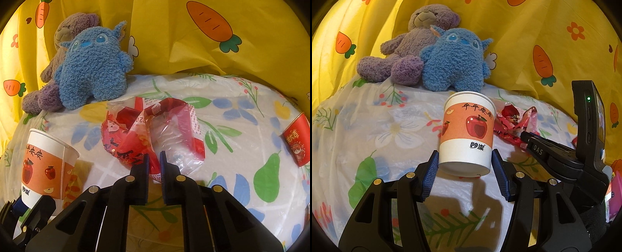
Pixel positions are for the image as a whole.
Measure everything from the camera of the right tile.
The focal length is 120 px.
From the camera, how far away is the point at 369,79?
234 millimetres

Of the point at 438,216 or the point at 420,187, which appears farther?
the point at 438,216

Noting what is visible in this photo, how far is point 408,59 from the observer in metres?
0.213

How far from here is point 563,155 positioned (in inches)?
2.94

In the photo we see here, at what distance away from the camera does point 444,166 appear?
0.104 m

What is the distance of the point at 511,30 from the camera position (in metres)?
0.239

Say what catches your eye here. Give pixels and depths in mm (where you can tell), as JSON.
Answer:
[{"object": "yellow carrot-print curtain", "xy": [534, 29]}, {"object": "wrapper", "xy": [515, 121], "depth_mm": 188}, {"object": "orange-and-white paper cup", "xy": [467, 132], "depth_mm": 105}, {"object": "blue plush creature", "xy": [455, 60], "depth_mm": 252}, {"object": "purple plush bear", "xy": [405, 52], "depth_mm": 309}]

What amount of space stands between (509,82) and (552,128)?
0.206 metres

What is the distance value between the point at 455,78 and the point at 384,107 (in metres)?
0.182

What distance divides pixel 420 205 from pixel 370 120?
164 millimetres

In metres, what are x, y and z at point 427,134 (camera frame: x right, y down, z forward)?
(-0.061, 0.018, 0.184)

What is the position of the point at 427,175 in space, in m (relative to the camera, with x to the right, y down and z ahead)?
(-0.028, 0.038, 0.077)

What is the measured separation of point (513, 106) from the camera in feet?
0.641

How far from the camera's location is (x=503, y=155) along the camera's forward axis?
0.613 ft

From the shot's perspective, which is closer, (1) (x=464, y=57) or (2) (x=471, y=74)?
(1) (x=464, y=57)

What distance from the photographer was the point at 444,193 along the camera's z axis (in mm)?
121

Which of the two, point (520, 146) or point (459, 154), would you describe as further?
point (520, 146)

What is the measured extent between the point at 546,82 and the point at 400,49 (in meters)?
0.558
